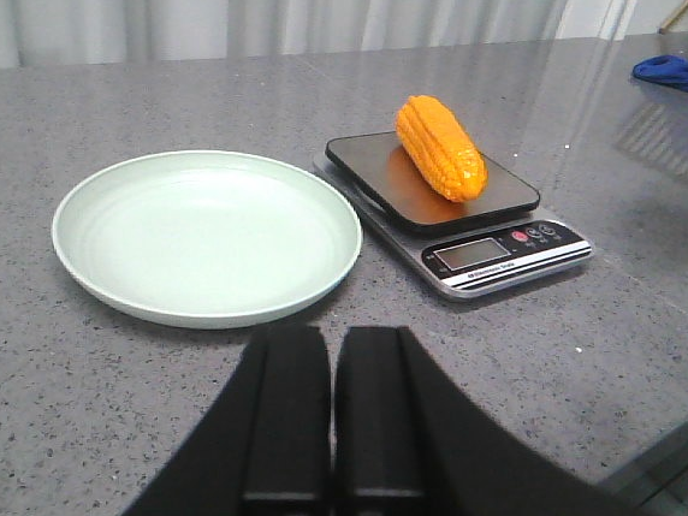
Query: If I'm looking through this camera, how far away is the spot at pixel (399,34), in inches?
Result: 34in
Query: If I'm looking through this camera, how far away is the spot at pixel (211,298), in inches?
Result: 14in
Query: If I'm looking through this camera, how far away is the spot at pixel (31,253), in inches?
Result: 15in
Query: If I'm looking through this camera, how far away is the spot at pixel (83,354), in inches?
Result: 13in
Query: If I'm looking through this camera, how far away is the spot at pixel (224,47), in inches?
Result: 29in
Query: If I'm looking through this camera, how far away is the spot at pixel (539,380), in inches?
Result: 14in
